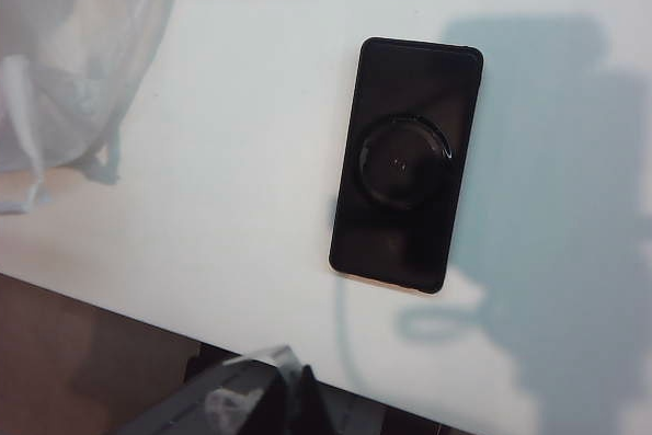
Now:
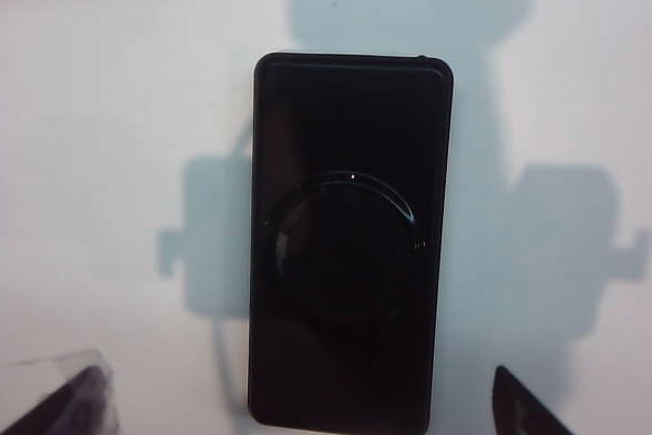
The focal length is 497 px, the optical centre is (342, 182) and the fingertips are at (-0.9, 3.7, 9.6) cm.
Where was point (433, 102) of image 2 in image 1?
[469, 76]
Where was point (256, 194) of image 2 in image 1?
[352, 122]
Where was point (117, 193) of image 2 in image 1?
[262, 118]
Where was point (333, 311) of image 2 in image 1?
[391, 199]
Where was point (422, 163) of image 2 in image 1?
[457, 112]
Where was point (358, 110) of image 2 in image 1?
[422, 75]
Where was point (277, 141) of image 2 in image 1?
[370, 90]
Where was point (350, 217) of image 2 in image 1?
[408, 140]
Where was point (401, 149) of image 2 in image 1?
[445, 102]
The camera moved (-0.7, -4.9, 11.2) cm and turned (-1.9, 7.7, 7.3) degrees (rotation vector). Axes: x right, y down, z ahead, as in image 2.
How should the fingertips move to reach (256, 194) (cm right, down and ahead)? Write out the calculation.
In image 1: (352, 122)
Lens distortion: small
Corrected for the turn = (352, 122) rotated by (1.9, -7.7, -7.3) degrees = (276, 108)
Shift in y = 108 − 194 = -86 px
Pixels from centre = 108 − 182 = -74 px
Depth = (focal length × move down − pixels from centre × move ahead) / shift = (497 × (-4.9) − (-74) × 11.2) / (-86) = (-2435.3 − (-828.8)) / (-86) = -1606.5 / (-86) = 18.7 cm
Right of the camera = (x − centre x) × depth / focal length = (256 − 342) × 18.7 / 497 = -3.2 cm
Down from the camera = (y − centre y) × depth / focal length = (194 − 182) × 18.7 / 497 = 0.5 cm
Offset = (right, down, depth) − fingertips = (-3.2, 0.5, 18.7) − (-0.9, 3.7, 9.6) = (-2.3, -3.2, 9.1) cm
Is that point where the fingertips would close? no
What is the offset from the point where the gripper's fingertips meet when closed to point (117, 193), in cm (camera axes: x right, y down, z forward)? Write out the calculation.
In image 1: (262, 118)
Lens distortion: small
Corrected for the turn = (262, 118) rotated by (1.9, -7.7, -7.3) degrees = (182, 114)
Shift in y = 114 − 193 = -79 px
Pixels from centre = 114 − 182 = -68 px
Depth = (focal length × move down − pixels from centre × move ahead) / shift = (497 × (-4.9) − (-68) × 11.2) / (-79) = (-2435.3 − (-761.6)) / (-79) = -1673.7 / (-79) = 21.2 cm
Right of the camera = (x − centre x) × depth / focal length = (117 − 342) × 21.2 / 497 = -9.6 cm
Down from the camera = (y − centre y) × depth / focal length = (193 − 182) × 21.2 / 497 = 0.5 cm
Offset = (right, down, depth) − fingertips = (-9.6, 0.5, 21.2) − (-0.9, 3.7, 9.6) = (-8.7, -3.2, 11.6) cm
Is that point where the fingertips would close? no
